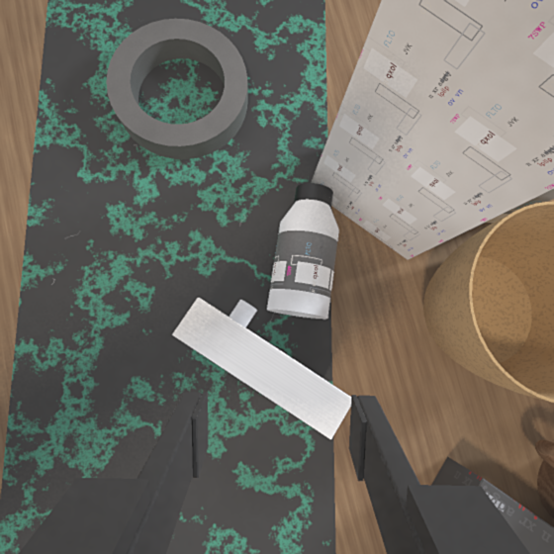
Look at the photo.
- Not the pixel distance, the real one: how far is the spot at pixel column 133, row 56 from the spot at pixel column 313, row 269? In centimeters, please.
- 23 cm.
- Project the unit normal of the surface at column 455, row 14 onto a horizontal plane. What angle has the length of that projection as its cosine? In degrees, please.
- 0°.
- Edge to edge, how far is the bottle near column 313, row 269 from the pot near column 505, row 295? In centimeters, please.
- 7 cm.
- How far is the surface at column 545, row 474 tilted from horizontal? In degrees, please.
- 84°.
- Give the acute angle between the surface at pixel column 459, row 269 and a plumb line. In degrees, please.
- 3°.
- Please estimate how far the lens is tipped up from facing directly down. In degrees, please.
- 9°.
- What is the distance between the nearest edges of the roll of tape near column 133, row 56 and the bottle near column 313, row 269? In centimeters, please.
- 7 cm.
